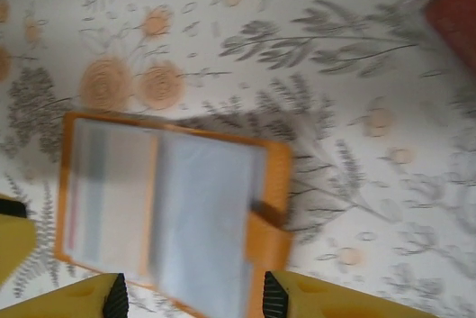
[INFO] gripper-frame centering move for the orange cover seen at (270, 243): right: 3 cm, then down: 3 cm
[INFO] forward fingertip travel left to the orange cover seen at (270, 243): 5 cm
